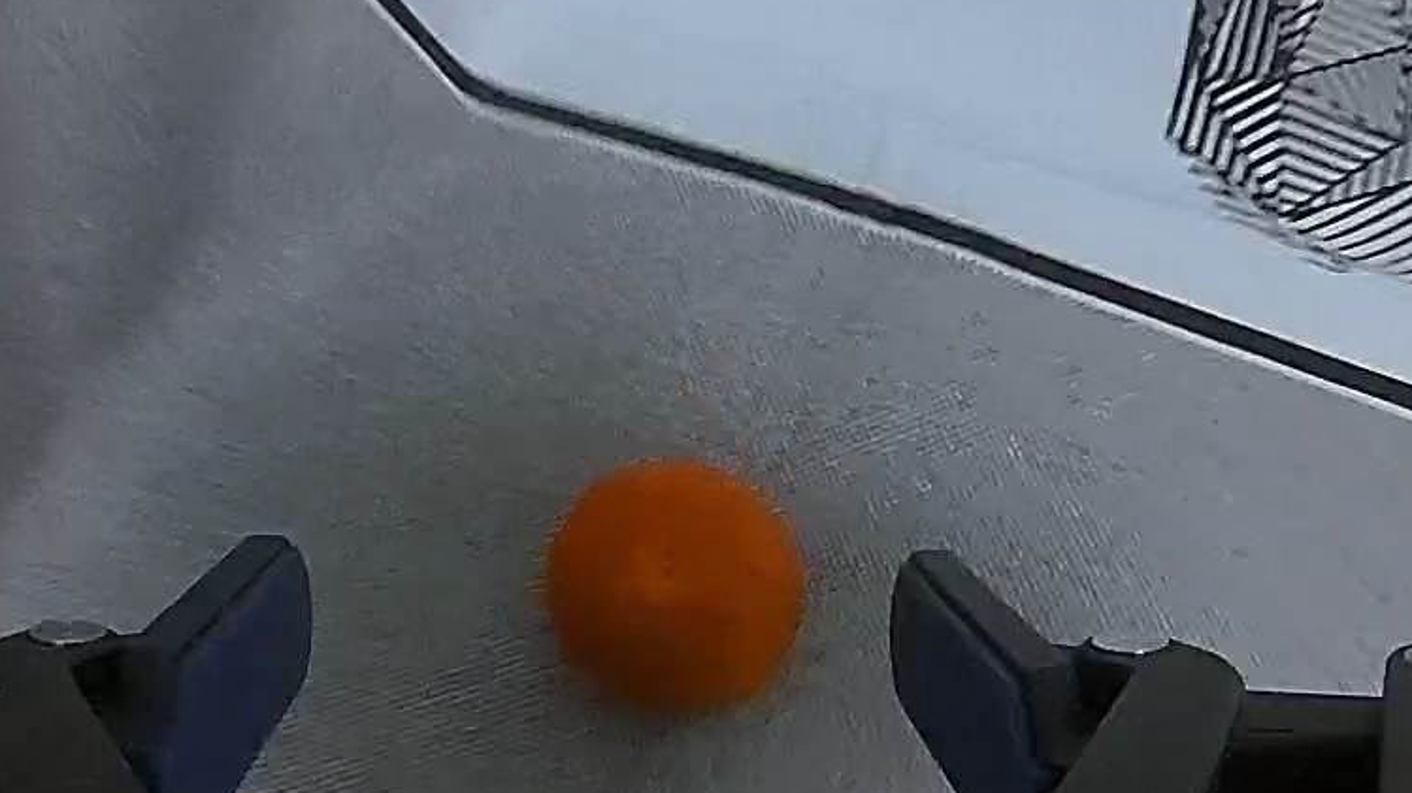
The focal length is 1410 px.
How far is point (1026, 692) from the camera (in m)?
0.10
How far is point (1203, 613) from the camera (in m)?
0.20
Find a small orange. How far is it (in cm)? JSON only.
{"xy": [672, 581], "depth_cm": 19.0}
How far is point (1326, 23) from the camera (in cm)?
25.0
